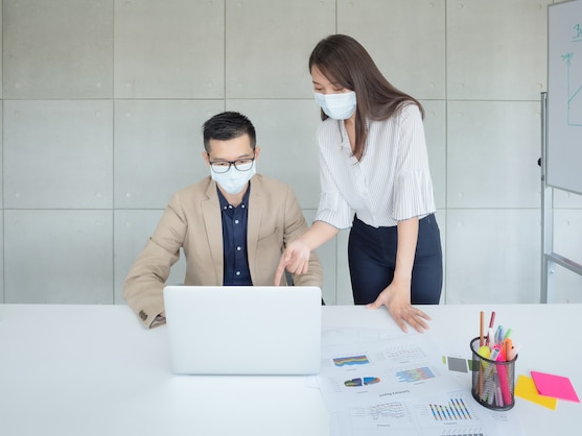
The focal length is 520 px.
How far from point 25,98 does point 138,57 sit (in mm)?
711

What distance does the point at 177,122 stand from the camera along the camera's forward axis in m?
3.09

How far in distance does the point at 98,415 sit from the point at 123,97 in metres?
2.42

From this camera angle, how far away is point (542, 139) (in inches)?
99.8

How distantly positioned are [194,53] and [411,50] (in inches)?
49.9

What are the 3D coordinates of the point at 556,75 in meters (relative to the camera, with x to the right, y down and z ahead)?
(1.18, -0.63, 2.33)

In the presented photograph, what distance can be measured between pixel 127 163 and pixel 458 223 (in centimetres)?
202

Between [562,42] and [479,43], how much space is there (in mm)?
870

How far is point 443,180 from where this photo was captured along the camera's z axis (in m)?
3.15

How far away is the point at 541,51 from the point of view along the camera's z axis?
3.10 meters

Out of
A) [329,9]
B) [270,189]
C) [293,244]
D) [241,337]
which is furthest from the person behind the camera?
[329,9]

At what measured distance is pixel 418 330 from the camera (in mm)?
1382

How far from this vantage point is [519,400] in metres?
1.04

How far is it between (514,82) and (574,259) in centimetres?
115

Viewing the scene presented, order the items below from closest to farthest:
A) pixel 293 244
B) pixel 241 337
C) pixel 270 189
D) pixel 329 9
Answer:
pixel 241 337 → pixel 293 244 → pixel 270 189 → pixel 329 9

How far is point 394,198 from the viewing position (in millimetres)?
1724

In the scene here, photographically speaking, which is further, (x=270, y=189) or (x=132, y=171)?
(x=132, y=171)

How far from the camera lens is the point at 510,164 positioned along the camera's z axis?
10.4ft

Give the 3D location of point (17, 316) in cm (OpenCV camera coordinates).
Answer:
(-80, 29, 152)

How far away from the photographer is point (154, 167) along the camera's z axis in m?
3.11

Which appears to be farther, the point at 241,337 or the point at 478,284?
the point at 478,284

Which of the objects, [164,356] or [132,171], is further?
[132,171]

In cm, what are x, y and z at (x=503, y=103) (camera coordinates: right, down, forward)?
(126, -68, 313)
